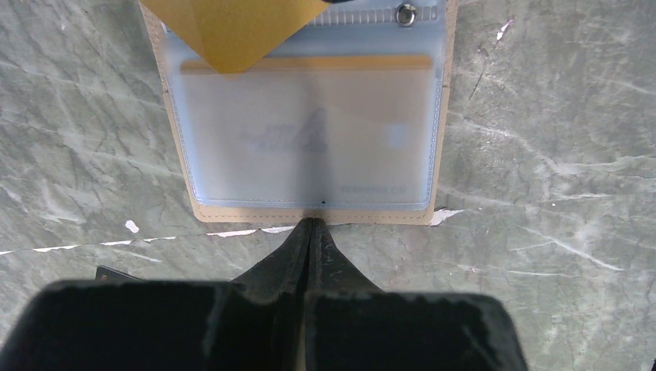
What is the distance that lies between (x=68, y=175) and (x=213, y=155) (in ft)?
0.244

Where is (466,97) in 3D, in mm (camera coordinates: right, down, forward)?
(51, -33, 121)

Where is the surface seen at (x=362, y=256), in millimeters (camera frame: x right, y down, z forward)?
(17, 32, 158)

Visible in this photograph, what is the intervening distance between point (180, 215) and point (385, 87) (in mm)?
108

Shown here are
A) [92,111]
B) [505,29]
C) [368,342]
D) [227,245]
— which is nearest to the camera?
[368,342]

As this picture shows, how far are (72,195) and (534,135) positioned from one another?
0.660 ft

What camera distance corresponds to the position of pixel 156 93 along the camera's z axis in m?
0.129

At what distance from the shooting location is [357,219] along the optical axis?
0.145 metres

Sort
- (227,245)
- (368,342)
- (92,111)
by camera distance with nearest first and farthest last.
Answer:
(368,342), (92,111), (227,245)

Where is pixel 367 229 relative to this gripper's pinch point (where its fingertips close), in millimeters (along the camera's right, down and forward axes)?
(24, 2, 2)

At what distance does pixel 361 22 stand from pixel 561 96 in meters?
0.076

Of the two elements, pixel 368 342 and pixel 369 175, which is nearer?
pixel 368 342

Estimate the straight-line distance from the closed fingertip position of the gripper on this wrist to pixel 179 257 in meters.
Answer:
0.073

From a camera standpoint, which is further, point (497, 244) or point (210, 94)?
point (497, 244)

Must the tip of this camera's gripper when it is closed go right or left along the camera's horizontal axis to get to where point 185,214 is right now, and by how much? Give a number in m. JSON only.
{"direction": "left", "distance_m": 0.060}

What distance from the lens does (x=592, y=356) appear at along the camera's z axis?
7.04 inches

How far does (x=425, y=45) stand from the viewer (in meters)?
0.110

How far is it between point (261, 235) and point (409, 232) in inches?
2.68

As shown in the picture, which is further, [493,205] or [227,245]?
[227,245]

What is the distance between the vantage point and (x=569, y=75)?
115 millimetres

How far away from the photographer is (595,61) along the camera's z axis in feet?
0.367

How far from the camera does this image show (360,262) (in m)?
0.160

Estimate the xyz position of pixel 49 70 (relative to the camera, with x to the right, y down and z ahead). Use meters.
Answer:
(-0.107, -0.045, 0.128)

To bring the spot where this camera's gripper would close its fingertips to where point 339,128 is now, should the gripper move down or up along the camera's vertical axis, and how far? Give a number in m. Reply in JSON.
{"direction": "up", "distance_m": 0.040}

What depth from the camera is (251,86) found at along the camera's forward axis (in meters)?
0.120

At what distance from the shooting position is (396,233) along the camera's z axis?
15.1cm

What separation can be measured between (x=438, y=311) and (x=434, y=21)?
0.340ft
